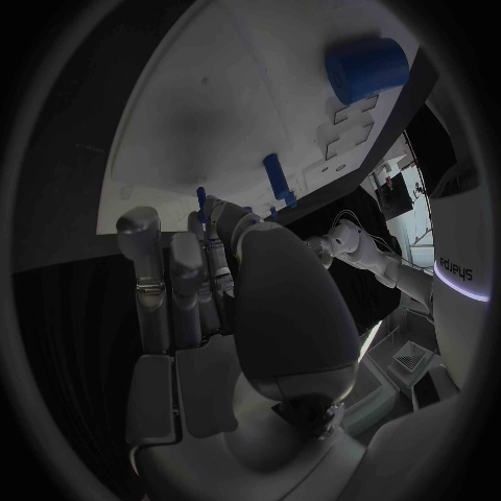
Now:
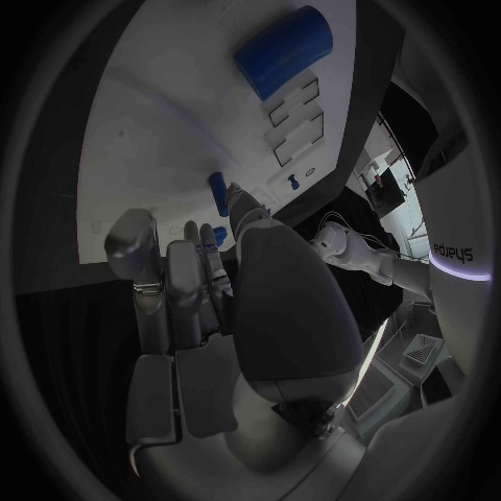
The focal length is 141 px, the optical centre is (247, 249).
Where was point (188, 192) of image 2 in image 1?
[240, 167]
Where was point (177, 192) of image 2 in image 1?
[231, 165]
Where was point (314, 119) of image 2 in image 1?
[365, 126]
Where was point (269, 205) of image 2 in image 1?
[297, 191]
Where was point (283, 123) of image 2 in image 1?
[341, 123]
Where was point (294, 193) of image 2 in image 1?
[320, 184]
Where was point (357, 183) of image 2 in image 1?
[368, 181]
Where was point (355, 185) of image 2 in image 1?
[366, 183]
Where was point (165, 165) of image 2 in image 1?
[232, 133]
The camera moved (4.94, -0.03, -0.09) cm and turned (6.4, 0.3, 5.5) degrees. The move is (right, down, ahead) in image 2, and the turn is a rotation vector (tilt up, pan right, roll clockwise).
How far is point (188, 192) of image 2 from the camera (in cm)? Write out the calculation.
Match in image 1: (240, 167)
Lens distortion: too large to triangulate
Depth by eye: about 13.7 cm
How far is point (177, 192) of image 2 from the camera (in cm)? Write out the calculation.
Match in image 1: (231, 165)
Lens distortion: too large to triangulate
Depth by eye: about 12.8 cm
